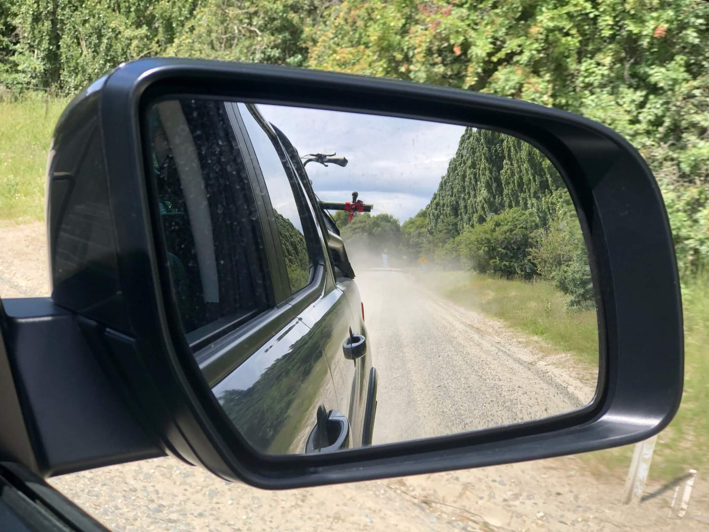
How long is the black plastic trim at [599, 208] in actual size? Measure in mm. Reply in plain English. Answer: Approximately 250mm.
So how far away from us is the black plastic trim at [599, 208] in this picture? Measure in mm. Reply in plain English. Answer: Roughly 479mm from the viewpoint.
